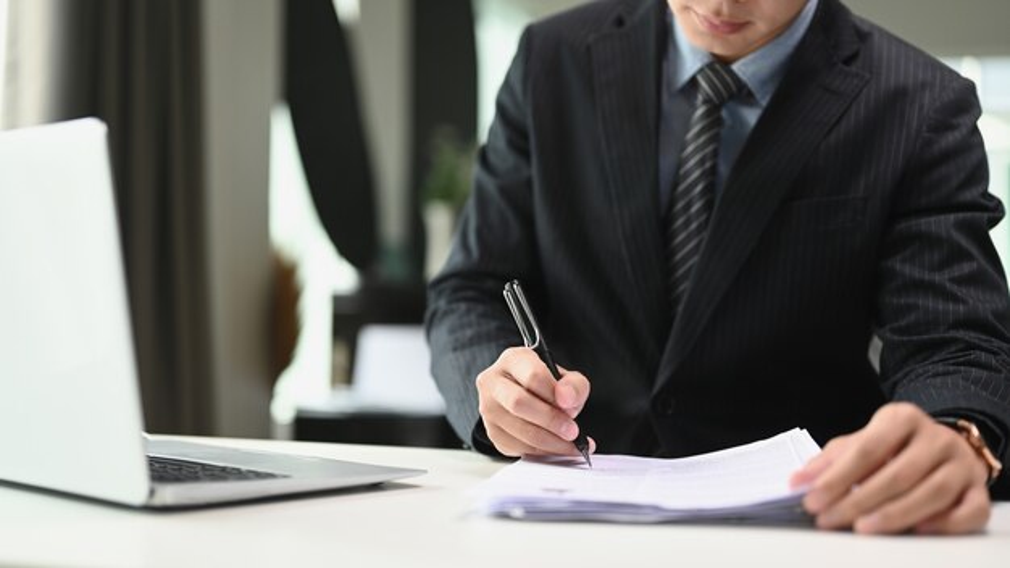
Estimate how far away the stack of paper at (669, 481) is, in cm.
105.9
